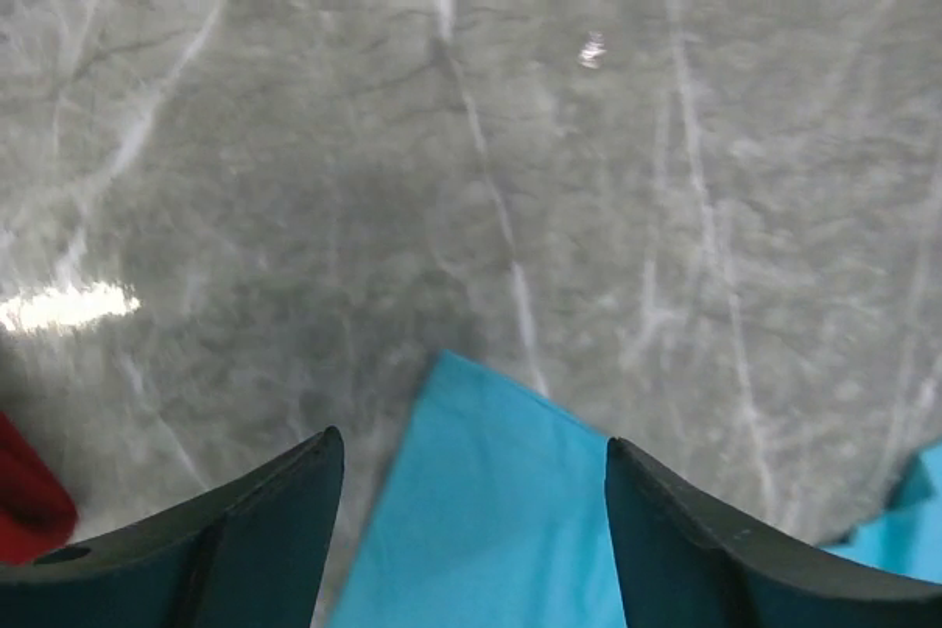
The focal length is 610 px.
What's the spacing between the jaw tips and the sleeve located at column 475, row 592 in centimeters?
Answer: ~10.9 cm
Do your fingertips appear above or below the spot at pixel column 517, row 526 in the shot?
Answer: above
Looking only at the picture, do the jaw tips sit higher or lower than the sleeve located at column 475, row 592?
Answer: higher
